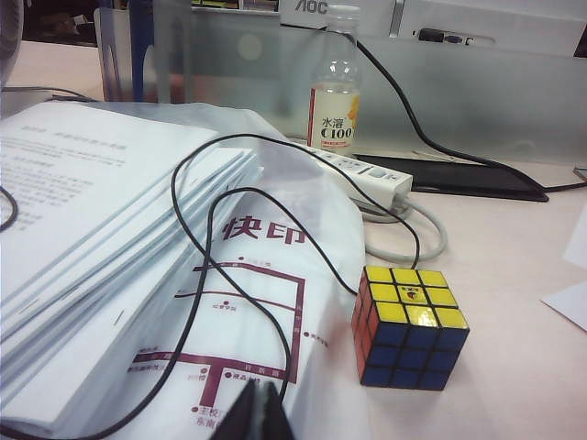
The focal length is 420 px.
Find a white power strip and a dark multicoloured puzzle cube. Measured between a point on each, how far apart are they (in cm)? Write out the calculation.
White power strip: pixel (382, 183), depth ≈ 45.4 cm
Dark multicoloured puzzle cube: pixel (410, 329), depth ≈ 25.0 cm
Gap in the image plane ≈ 10.8 cm
Depth gap = 45.4 - 25.0 = 20.4 cm
Straight-line distance = √(gap in the image plane² + depth gap²) = √(10.8² + 20.4²) = 23.1 cm
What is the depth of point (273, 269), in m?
0.325
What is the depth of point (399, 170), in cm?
59.4
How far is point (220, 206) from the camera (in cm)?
34.2
